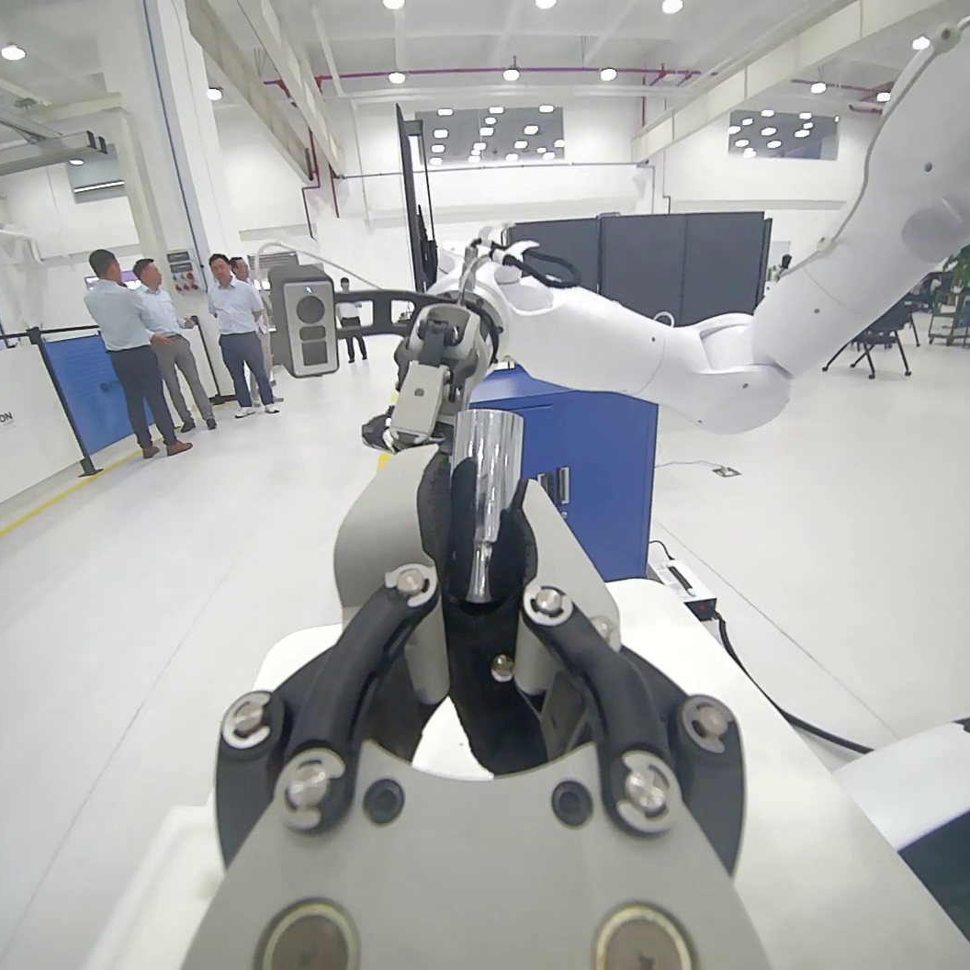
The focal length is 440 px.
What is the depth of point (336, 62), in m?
5.354
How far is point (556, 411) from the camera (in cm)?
114.8
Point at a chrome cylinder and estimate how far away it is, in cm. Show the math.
Location: (490, 435)
Endpoints: (474, 602), (491, 410)
Span in the image = sqrt((491 - 474)^2 + (602 - 410)^2) = 193 px
Actual span ≈ 5.2 cm
Depth = focal length * actual span / span in the image = 440 * 5.2 / 193 = 11.9 cm
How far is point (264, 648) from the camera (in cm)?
150.6
